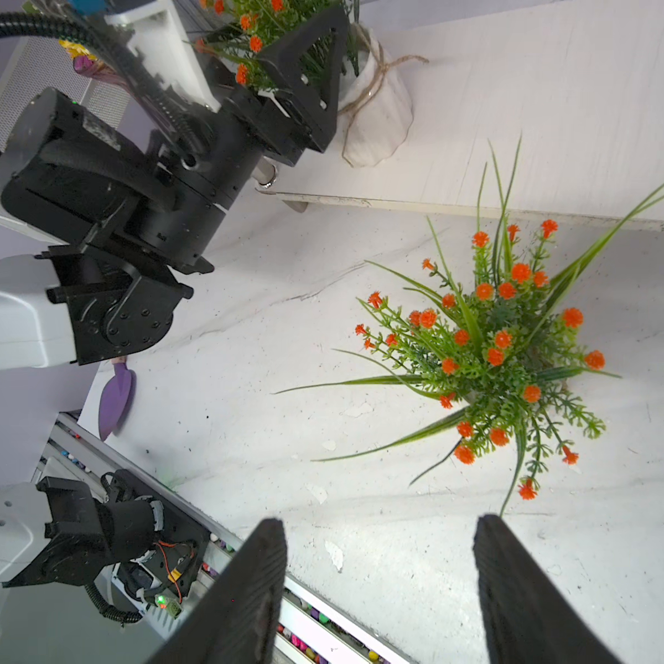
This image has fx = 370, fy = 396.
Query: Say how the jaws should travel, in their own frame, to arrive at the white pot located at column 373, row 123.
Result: 0.6 cm to the left; 9.0 cm up; 33.8 cm forward
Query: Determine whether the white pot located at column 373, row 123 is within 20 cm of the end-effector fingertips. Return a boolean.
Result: false
